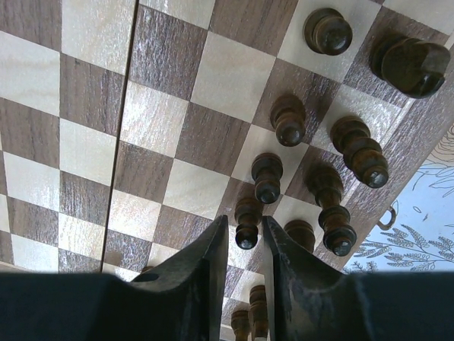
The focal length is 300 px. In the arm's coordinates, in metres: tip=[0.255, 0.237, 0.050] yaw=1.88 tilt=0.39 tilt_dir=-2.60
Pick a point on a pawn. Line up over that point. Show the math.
Pawn: pixel (247, 235)
Spot straight below the gripper: (242, 224)
Gap right in the image: about 0.003 m
Gap up in the image: about 0.000 m
Image right, in the arm's axes = (cos(yaw), sin(yaw)) = (cos(1.88), sin(1.88)) = (-0.304, 0.953)
Image up, in the arm's axes = (-sin(yaw), cos(yaw)) = (-0.953, -0.304)
Move = gap right * image right + gap up * image up = 0.003 * (-0.304, 0.953) + 0.000 * (-0.953, -0.304) = (-0.001, 0.003) m
Goal = tip + move = (0.255, 0.237) + (-0.001, 0.003) = (0.254, 0.240) m
Distance to move = sqrt((-0.001)^2 + 0.003^2) = 0.003 m
Lined up before the move (within 0.02 m)? 0.003 < 0.02, so yes
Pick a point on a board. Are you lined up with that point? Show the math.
Board: pixel (92, 152)
Spot straight below the gripper: (242, 224)
Gap right in the image: about -0.078 m
Gap up in the image: about 0.032 m
Image right, in the arm's axes = (cos(yaw), sin(yaw)) = (cos(1.88), sin(1.88)) = (-0.304, 0.953)
Image up, in the arm's axes = (-sin(yaw), cos(yaw)) = (-0.953, -0.304)
Move = gap right * image right + gap up * image up = -0.078 * (-0.304, 0.953) + 0.032 * (-0.953, -0.304) = (-0.007, -0.084) m
Goal = tip + move = (0.255, 0.237) + (-0.007, -0.084) = (0.248, 0.153) m
Distance to move = sqrt((-0.007)^2 + (-0.084)^2) = 0.084 m
Lined up (within 0.02 m)? 0.084 >= 0.02, so no
